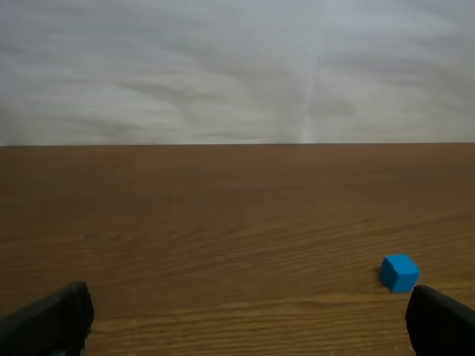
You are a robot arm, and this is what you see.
**Is the pale blue cube leftward or rightward of the gripper? Return JSON.**
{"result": "right"}

**Still short of the pale blue cube after the jaws advance 100 mm straight ahead? Return JSON.**
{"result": true}

